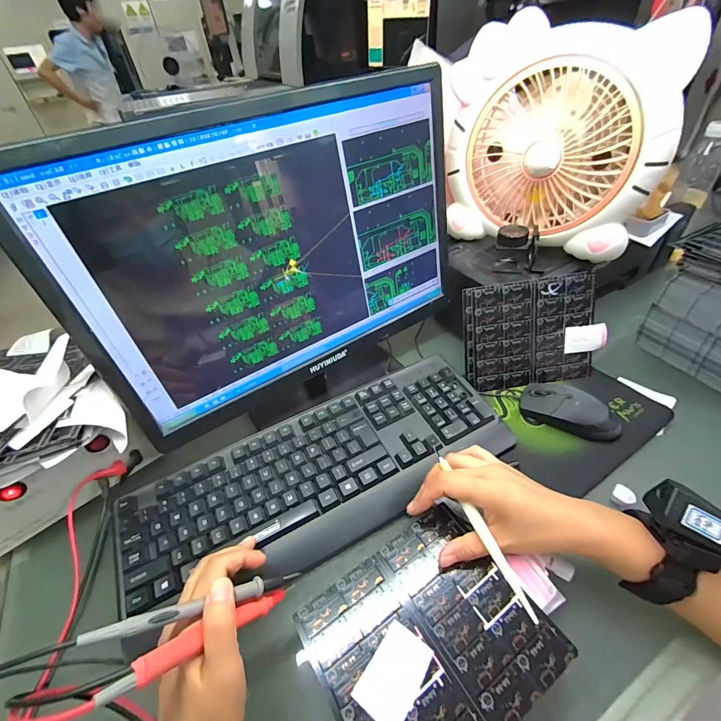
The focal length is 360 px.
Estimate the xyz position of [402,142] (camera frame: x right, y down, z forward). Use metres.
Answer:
(0.048, -0.248, 0.408)

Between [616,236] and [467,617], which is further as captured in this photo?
[616,236]

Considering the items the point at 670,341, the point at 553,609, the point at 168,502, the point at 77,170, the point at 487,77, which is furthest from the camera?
the point at 670,341

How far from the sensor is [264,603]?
0.903 ft

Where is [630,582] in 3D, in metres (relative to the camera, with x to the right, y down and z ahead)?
(0.221, 0.182, 0.295)

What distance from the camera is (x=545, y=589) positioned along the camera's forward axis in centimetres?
29.9

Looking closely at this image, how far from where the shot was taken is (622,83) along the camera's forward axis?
38.3 cm

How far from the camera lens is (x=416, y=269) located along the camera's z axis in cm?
49.9

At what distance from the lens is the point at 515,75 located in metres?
0.421

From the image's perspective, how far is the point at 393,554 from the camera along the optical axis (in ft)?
1.073

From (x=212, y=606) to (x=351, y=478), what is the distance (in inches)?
7.10

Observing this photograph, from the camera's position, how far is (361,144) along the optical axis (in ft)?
1.253

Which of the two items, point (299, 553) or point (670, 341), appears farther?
point (670, 341)

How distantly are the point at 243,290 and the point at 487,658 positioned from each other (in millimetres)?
385

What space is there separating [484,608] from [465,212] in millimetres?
497

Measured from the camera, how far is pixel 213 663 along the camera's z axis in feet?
0.743

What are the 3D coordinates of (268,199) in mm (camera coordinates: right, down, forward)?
(-92, -159, 357)

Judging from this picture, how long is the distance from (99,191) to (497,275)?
456 mm

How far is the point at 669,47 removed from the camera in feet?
1.205

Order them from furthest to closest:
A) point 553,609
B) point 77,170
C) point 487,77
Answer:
1. point 487,77
2. point 553,609
3. point 77,170

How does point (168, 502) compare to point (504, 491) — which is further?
point (168, 502)

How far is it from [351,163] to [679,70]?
13.87 inches

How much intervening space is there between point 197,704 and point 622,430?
491 millimetres
